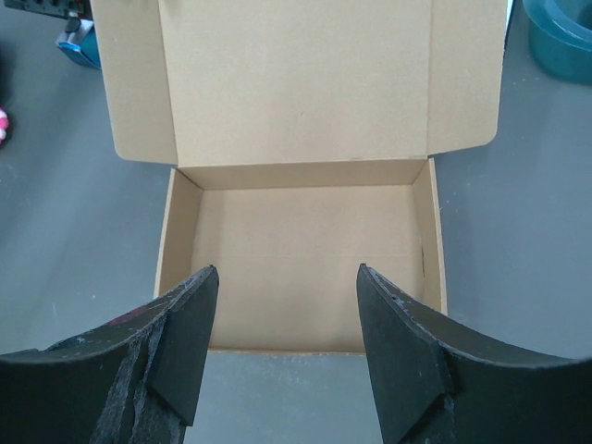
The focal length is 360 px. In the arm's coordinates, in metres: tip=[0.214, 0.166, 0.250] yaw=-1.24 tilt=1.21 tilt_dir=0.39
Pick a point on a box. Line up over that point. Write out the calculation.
Box: pixel (299, 115)
Going straight down, the gripper lands at: (327, 319)
Offset right in the image ≈ -0.015 m
Offset up in the image ≈ 0.183 m
Image right, in the arm's axes = (cos(yaw), sin(yaw)) = (cos(-1.24), sin(-1.24)) = (0.325, -0.946)
Image up, in the arm's axes = (-sin(yaw), cos(yaw)) = (0.946, 0.325)
Move = offset right × image right + offset up × image up = -0.015 × (0.325, -0.946) + 0.183 × (0.946, 0.325) = (0.168, 0.074) m
New position = tip + move = (0.214, 0.166) + (0.168, 0.074) = (0.382, 0.240) m
Distance to move = √(0.168² + 0.074²) = 0.184 m
Lined up before moving (within 0.02 m)? 0.184 ≥ 0.02, so no
